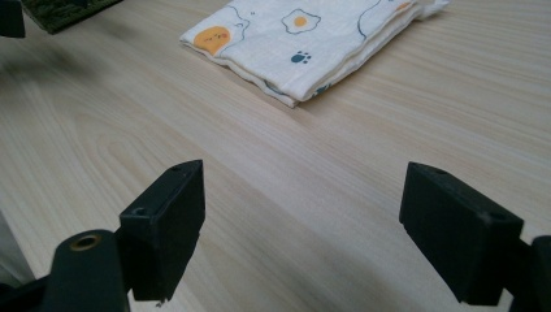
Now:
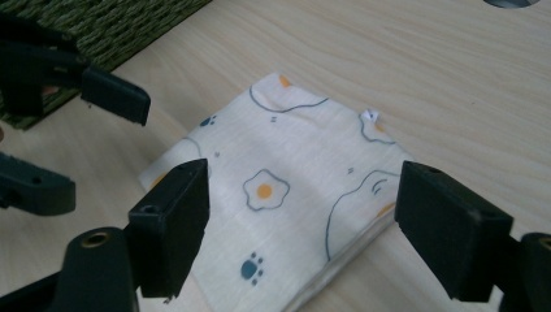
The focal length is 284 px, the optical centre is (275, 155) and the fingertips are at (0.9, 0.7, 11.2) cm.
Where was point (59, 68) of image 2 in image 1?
out of view
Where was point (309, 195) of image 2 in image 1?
[339, 18]
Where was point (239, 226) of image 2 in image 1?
[283, 42]
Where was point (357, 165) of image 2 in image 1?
out of view
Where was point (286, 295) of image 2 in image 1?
[334, 60]
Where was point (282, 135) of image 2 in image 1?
out of view
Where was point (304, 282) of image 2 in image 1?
[347, 51]
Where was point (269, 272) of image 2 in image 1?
[316, 55]
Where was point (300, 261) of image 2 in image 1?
[340, 45]
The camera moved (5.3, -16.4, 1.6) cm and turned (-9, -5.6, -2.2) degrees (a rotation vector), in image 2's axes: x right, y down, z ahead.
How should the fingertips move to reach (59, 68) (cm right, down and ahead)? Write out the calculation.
Same point in image 1: out of view, so can't triangulate
Estimated depth ≈ 16.0 cm
Right of the camera ≈ -12.3 cm
Down from the camera ≈ -5.0 cm
From the fingertips = (right, down, depth) − fingertips = (-12.3, -5.0, 16.0) − (0.9, 0.7, 11.2) = (-13.2, -5.7, 4.8) cm
Between the fingers? no
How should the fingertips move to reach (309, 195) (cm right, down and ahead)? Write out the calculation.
Same point in image 1: (339, 18)
Lens distortion: small
Corrected for the turn = (339, 18) rotated by (9, 5.6, 2.2) degrees = (384, -44)
Disparity in y = -44 − 195 = -239 px
Pixels from centre = -44 − 155 = -199 px
Depth = (focal length × move down − pixels from centre × move ahead) / disparity = (284 × (-16.4) − (-199) × 1.6) / (-239) = (-4657.6 − (-318.4)) / (-239) = -4339.2 / (-239) = 18.2 cm
Right of the camera = (x − centre x) × depth / focal length = (309 − 275) × 18.2 / 284 = 2.2 cm
Down from the camera = (y − centre y) × depth / focal length = (195 − 155) × 18.2 / 284 = 2.6 cm
From the fingertips = (right, down, depth) − fingertips = (2.2, 2.6, 18.2) − (0.9, 0.7, 11.2) = (1.3, 1.9, 7.0) cm
Between the fingers? no
